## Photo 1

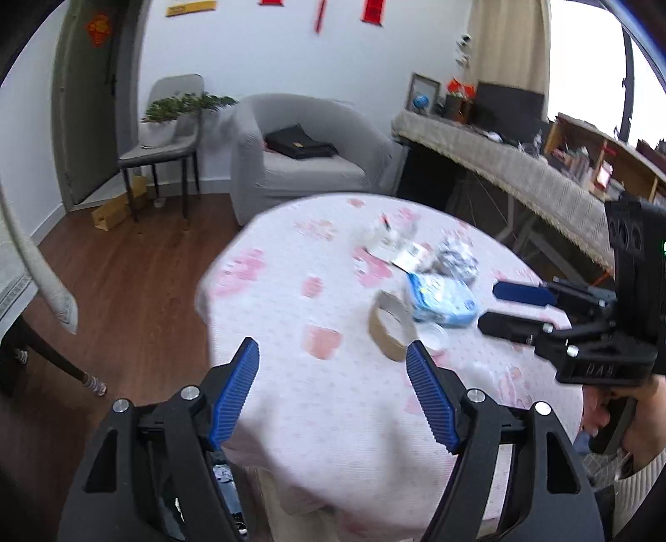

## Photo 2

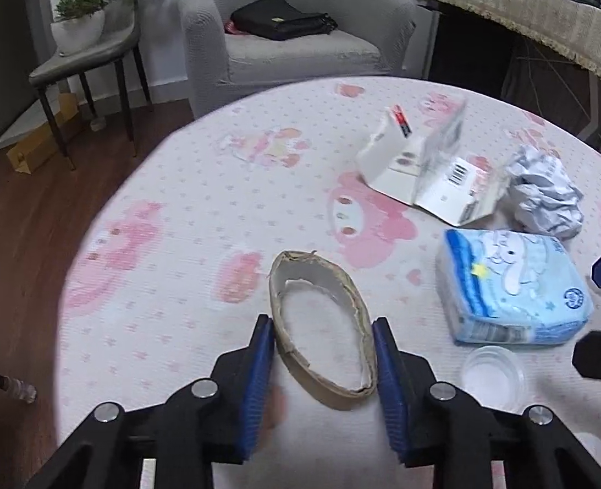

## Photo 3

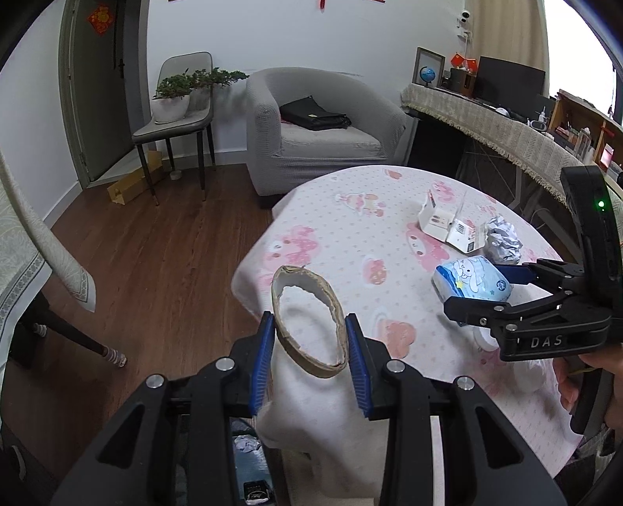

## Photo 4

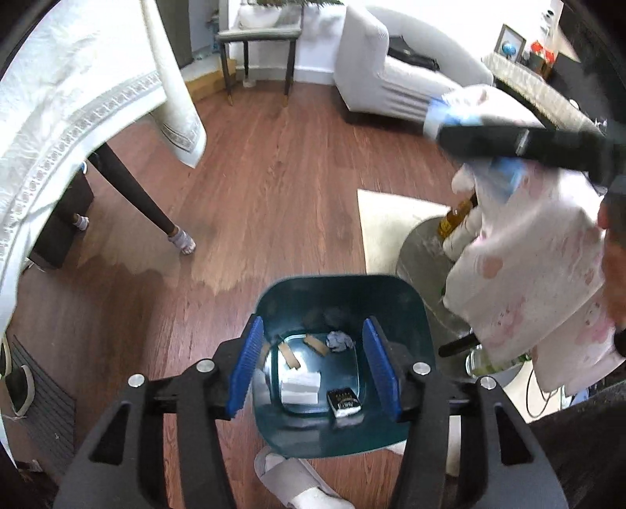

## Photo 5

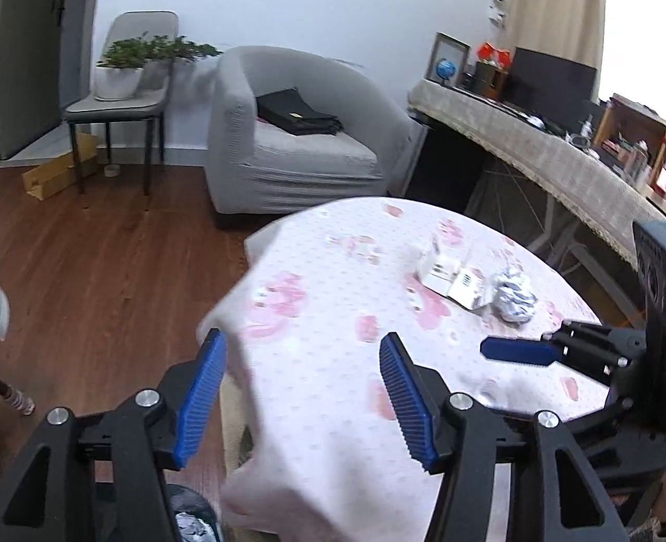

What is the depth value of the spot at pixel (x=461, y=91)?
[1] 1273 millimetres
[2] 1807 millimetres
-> [1] 1273 millimetres
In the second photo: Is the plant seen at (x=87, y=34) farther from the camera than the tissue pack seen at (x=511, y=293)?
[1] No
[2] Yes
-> [2] Yes
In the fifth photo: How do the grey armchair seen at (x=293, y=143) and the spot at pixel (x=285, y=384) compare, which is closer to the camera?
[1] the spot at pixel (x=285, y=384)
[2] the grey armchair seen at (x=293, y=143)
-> [1] the spot at pixel (x=285, y=384)
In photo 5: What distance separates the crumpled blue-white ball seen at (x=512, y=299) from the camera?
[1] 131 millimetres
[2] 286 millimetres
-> [2] 286 millimetres
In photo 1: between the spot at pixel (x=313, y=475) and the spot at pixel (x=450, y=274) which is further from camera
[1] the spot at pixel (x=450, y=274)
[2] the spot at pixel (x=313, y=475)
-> [1] the spot at pixel (x=450, y=274)
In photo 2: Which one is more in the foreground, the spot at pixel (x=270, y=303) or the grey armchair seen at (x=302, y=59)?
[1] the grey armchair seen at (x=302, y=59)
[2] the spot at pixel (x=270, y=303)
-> [2] the spot at pixel (x=270, y=303)
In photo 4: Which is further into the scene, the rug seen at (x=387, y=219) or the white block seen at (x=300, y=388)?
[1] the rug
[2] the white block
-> [1] the rug
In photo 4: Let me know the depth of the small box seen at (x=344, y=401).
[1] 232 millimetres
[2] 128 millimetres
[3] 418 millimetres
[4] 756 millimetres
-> [3] 418 millimetres
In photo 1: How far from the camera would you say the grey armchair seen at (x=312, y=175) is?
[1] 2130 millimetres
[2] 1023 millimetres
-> [2] 1023 millimetres
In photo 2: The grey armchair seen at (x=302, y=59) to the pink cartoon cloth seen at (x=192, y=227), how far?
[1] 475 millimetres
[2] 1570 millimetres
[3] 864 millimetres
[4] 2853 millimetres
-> [3] 864 millimetres
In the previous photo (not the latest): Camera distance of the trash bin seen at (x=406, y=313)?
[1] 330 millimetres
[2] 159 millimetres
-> [1] 330 millimetres
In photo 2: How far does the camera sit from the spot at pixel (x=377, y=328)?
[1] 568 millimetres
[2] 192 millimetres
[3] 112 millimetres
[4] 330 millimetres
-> [3] 112 millimetres
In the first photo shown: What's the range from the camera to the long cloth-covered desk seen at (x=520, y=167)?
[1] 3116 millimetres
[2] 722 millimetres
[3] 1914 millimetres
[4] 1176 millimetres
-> [2] 722 millimetres
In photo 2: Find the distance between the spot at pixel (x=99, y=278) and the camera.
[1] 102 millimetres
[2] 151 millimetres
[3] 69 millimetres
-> [2] 151 millimetres
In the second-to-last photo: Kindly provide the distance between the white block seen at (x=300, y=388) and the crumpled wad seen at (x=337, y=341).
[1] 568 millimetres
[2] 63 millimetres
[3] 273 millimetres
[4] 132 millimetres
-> [4] 132 millimetres
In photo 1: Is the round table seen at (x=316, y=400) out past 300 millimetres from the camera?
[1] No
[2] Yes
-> [1] No
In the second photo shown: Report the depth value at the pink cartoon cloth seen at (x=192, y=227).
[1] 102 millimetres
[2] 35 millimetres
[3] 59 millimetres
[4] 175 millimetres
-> [4] 175 millimetres
